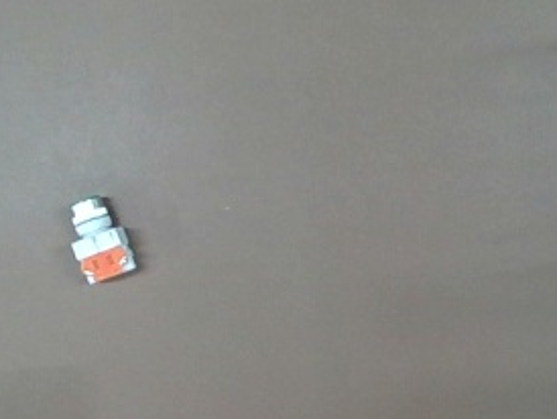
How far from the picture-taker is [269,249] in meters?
0.624

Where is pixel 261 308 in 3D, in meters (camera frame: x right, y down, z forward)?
(-0.014, 0.079, 0.625)

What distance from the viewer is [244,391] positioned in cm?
62.6

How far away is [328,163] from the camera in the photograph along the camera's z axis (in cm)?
62.3

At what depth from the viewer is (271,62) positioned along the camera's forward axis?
2.046ft

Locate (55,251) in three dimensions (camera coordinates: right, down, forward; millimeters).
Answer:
(-177, 34, 629)

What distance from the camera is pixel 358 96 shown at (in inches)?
24.51

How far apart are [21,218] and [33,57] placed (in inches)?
4.89

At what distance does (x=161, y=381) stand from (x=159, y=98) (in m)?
0.223

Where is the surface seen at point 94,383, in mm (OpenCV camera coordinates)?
(-150, 141, 629)

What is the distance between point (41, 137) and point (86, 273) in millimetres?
115

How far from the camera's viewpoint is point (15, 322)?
63.0 cm

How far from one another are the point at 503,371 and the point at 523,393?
25 mm

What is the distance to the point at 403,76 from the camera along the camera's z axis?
62.2 cm

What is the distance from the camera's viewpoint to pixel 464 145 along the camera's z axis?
2.038 feet

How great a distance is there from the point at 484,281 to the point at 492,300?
0.016 m

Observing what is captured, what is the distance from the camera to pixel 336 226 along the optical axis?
623 mm

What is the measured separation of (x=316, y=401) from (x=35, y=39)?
0.358m
